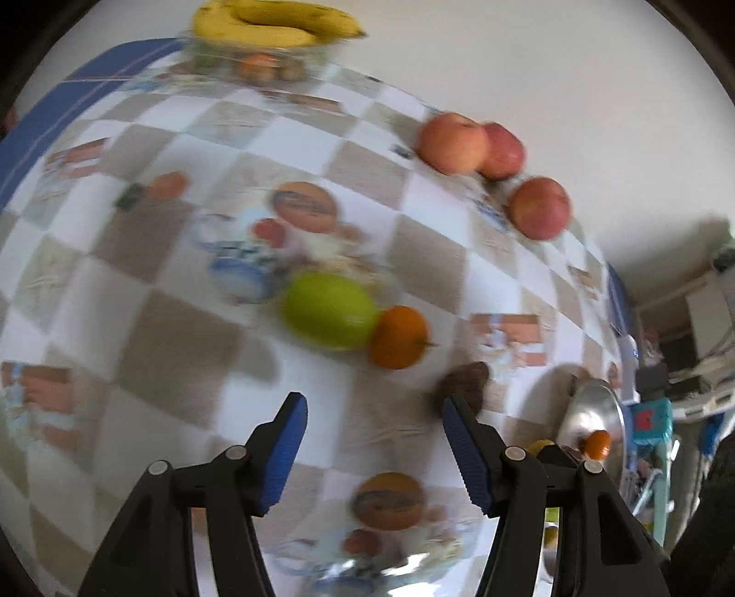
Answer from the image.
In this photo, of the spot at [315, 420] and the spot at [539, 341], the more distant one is the spot at [539, 341].
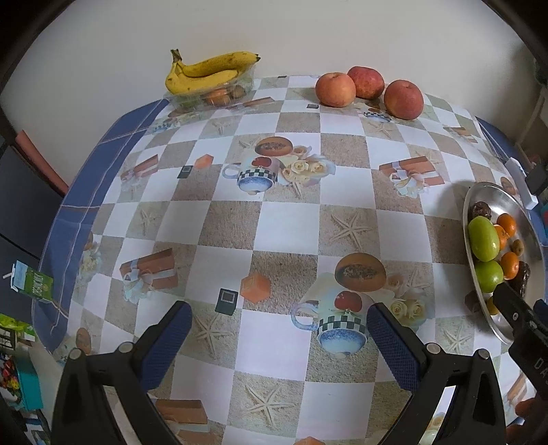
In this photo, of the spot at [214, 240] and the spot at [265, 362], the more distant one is the spot at [214, 240].
